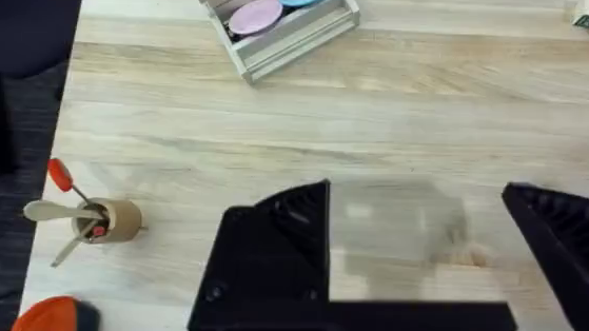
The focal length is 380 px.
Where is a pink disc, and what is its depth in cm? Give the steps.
Pixel: (255, 16)
Opposite edges: (230, 29), (281, 3)
Apparent size = √((281 − 230)² + (29 − 3)²) = 57 px
Physical size ≈ 7.9 cm
Distance from the camera = focal length × physical size ÷ apparent size = 380 × 7.9 ÷ 57 = 52.7 cm
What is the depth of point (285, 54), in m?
0.553
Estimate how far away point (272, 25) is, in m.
0.527
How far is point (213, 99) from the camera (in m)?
0.563
